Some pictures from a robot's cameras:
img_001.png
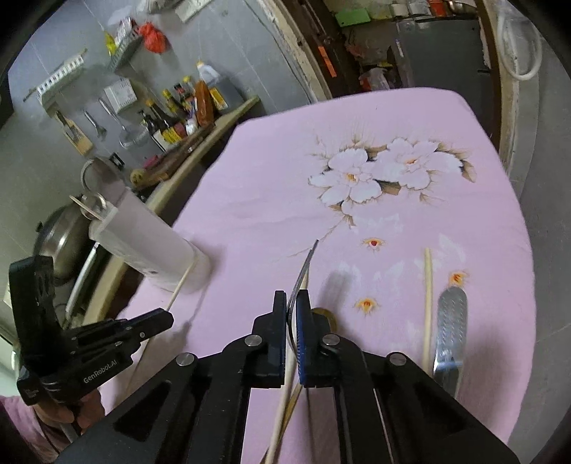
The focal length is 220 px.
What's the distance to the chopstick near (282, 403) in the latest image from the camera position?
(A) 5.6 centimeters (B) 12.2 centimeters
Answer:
(B)
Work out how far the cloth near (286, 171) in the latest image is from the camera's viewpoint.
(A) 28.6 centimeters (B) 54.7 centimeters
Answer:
(A)
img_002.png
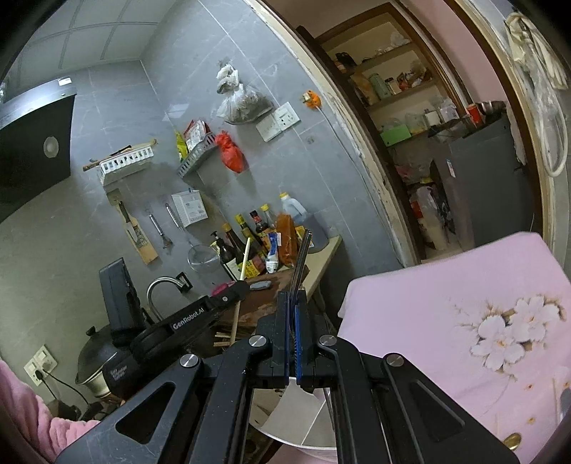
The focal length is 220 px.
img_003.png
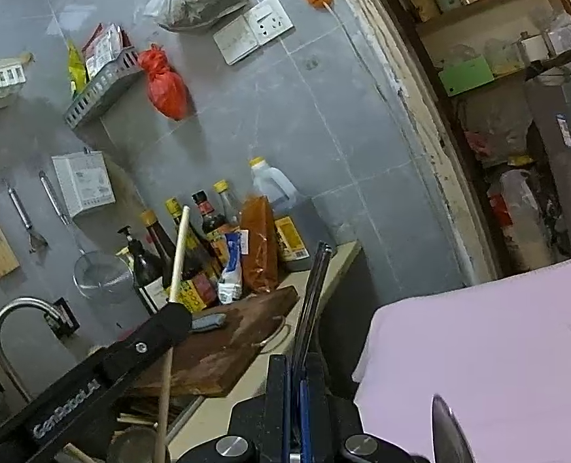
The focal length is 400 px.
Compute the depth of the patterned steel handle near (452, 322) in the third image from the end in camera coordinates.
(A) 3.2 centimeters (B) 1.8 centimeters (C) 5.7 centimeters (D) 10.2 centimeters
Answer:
(D)
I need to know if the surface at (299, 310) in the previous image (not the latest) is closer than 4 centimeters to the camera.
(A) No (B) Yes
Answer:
(A)
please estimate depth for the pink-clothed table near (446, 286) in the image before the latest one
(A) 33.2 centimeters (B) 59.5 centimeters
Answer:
(A)
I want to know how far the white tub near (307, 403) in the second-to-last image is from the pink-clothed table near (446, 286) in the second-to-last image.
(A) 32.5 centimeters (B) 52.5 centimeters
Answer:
(A)
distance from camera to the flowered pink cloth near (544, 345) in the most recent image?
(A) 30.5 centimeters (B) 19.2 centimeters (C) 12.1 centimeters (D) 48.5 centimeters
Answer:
(A)
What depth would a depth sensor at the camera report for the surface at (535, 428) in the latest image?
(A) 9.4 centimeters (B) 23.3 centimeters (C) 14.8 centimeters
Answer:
(B)
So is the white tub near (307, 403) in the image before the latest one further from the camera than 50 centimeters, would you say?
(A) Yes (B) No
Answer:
(B)
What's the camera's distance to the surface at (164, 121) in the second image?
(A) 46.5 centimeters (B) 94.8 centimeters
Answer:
(B)
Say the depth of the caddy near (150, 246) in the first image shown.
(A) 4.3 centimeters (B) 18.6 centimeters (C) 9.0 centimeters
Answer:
(B)
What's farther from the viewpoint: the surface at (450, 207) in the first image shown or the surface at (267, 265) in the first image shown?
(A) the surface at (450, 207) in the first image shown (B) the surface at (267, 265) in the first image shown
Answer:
(B)
